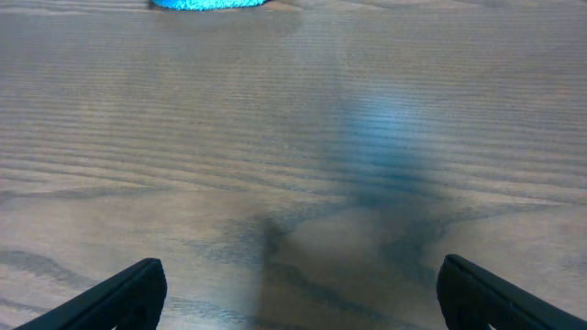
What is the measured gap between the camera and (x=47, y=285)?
186 mm

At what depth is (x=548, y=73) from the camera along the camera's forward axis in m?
0.223

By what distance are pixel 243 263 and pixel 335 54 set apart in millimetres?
179

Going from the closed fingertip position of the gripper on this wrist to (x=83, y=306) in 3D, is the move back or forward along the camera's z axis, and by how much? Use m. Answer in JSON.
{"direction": "back", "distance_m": 0.031}

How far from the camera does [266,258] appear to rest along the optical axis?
0.183 m

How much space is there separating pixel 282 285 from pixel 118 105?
0.196m

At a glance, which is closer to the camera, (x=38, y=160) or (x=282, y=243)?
(x=282, y=243)

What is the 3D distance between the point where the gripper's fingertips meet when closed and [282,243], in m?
0.092

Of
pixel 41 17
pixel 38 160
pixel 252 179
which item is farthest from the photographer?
pixel 41 17

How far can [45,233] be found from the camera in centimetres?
20.1

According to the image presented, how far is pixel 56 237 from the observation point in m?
0.199

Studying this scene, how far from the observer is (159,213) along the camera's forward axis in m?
0.201

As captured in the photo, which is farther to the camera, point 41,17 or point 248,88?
point 41,17

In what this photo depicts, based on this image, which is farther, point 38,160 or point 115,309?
point 38,160

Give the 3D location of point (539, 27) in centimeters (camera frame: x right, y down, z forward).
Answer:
(20.1, -11.4, 24.4)

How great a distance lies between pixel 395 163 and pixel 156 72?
0.212m

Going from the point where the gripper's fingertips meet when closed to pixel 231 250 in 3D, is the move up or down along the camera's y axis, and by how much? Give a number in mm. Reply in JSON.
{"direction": "down", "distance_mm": 20}

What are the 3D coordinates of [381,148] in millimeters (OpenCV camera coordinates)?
(59, -12, 208)

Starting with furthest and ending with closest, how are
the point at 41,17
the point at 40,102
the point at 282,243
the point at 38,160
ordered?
the point at 41,17 → the point at 40,102 → the point at 38,160 → the point at 282,243

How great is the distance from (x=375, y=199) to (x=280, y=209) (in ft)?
0.204

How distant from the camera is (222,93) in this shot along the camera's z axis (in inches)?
9.48

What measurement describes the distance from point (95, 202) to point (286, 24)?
0.213 m

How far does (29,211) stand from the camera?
0.687 ft

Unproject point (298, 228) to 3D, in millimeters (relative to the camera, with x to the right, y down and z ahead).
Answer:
(1, 40, 188)

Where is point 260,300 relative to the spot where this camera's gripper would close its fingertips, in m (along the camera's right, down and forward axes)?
(-0.020, 0.045, 0.077)

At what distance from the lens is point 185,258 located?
0.186 metres

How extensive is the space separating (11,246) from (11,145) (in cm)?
8.8
